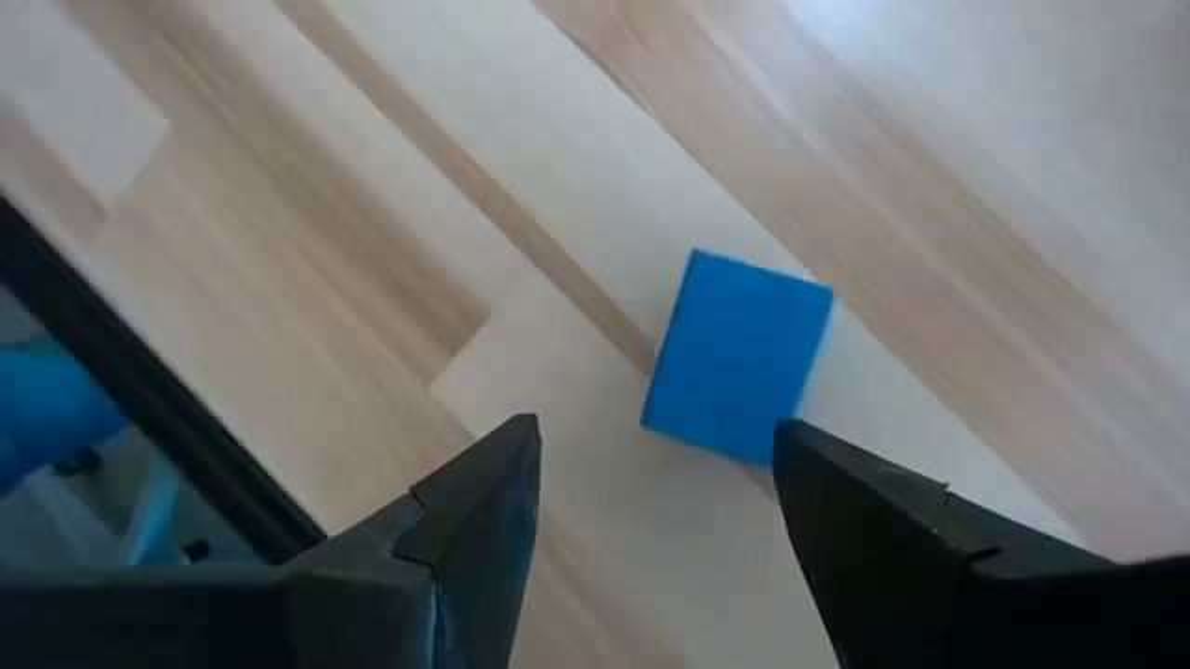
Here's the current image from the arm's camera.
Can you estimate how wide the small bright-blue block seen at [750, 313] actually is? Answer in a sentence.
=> A gripper closing on the small bright-blue block seen at [750, 313] needs an opening of about 3 centimeters.
